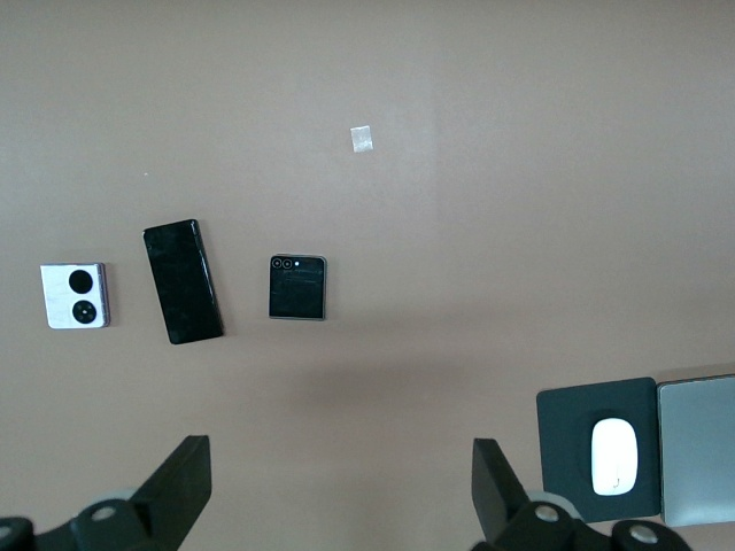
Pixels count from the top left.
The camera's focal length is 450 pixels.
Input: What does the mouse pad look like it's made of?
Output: It looks like a thin sheet of dark rubber or leather-like material.
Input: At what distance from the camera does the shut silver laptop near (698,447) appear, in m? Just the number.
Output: 0.598
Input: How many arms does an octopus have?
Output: An octopus has eight arms.
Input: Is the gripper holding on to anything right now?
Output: No, nothing
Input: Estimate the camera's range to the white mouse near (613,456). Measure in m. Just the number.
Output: 0.596
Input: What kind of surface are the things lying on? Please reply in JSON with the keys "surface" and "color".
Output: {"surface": "smooth, flat surface", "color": "greyish beige"}
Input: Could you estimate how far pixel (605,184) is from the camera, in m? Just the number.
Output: 0.559
